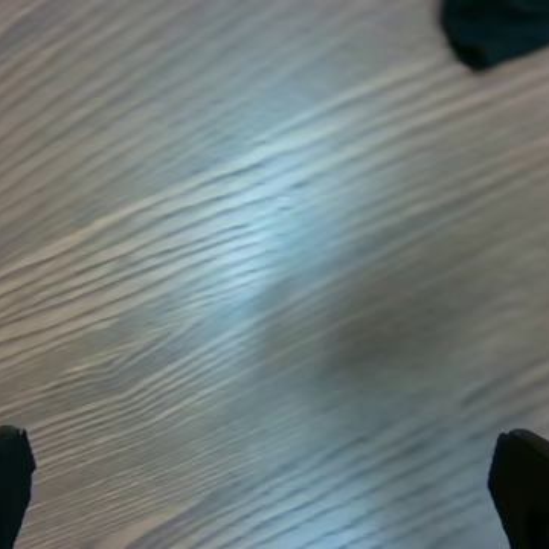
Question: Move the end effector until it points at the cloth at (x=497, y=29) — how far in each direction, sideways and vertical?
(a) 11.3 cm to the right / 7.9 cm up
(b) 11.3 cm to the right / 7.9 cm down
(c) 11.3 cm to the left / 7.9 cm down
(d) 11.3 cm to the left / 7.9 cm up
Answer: a

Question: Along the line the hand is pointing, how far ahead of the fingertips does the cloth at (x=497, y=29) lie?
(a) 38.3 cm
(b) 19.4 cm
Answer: b

